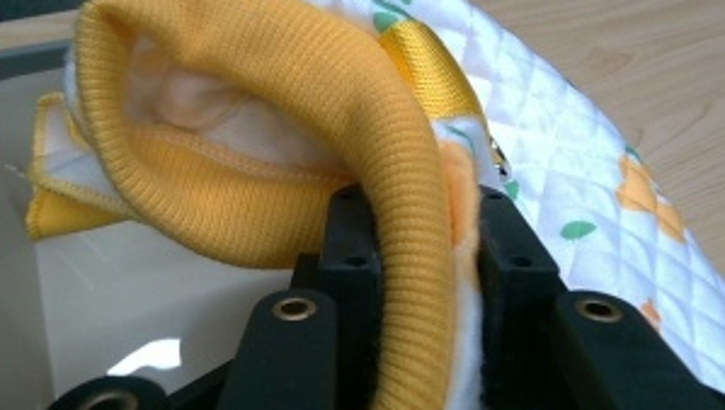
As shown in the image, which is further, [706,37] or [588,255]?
[706,37]

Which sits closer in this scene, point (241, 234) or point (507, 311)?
point (507, 311)

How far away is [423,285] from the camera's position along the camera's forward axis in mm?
79

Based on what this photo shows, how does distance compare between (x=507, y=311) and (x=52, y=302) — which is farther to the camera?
(x=52, y=302)

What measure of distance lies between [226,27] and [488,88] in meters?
0.093

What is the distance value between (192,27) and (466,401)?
76 millimetres

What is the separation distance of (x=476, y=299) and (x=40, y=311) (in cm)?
22.5

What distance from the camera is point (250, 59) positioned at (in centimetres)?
9.2

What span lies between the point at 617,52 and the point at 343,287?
38.7cm

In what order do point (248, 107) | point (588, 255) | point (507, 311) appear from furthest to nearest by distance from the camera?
1. point (588, 255)
2. point (248, 107)
3. point (507, 311)

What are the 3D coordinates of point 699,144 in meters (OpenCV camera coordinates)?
(0.220, -0.040, 0.341)

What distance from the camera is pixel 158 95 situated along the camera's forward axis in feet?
0.337

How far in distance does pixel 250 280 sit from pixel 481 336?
19.0cm

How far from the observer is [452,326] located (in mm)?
78

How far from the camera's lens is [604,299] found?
73 mm

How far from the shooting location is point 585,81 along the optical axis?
0.368 metres

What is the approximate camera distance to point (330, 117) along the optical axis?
9.2 centimetres

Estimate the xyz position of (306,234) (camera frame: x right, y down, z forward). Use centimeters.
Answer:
(-1.1, 0.6, 10.8)

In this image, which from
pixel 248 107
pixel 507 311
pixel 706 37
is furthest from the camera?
pixel 706 37

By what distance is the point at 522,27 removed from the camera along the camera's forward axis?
0.395 meters

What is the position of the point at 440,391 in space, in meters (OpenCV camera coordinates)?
(0.011, 0.026, 0.074)

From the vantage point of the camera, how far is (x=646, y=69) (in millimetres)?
380

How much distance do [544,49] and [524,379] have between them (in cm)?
35.2
